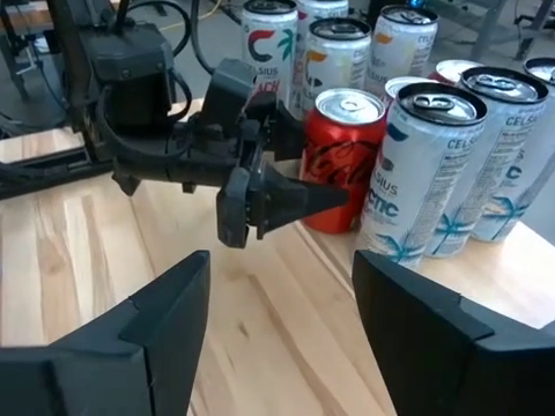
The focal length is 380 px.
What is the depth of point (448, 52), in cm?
303.9
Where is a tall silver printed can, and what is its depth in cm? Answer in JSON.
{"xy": [338, 52], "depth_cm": 31.6}
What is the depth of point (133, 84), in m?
0.284
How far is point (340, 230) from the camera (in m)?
0.349
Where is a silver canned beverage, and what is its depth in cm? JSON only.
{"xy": [437, 113], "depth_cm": 22.6}
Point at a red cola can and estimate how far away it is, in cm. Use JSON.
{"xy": [345, 128], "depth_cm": 28.0}
